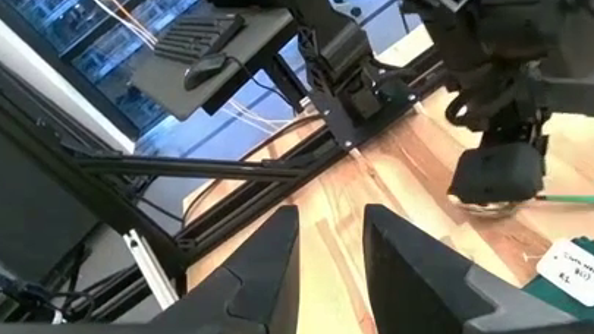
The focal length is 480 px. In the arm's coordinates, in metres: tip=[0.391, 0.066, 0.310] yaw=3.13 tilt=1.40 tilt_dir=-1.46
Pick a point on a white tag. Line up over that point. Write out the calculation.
White tag: at (575, 270)
Going straight down, the gripper lands: below the image
Error right in the image ≈ 0.055 m
Error up in the image ≈ 0.184 m
Image right, in the arm's axes = (cos(yaw), sin(yaw)) = (cos(3.13), sin(3.13)) = (-1.000, 0.012)
Image up, in the arm's axes = (-sin(yaw), cos(yaw)) = (-0.012, -1.000)
Move = error right × image right + error up × image up = 0.055 × (-1.000, 0.012) + 0.184 × (-0.012, -1.000) = (-0.057, -0.183) m
New position = tip + move = (0.391, 0.066) + (-0.057, -0.183) = (0.334, -0.117) m
Length of the move = √((-0.057)² + (-0.183)²) = 0.192 m
Lined up before the move (within 0.02 m)? 0.192 ≥ 0.02, so no
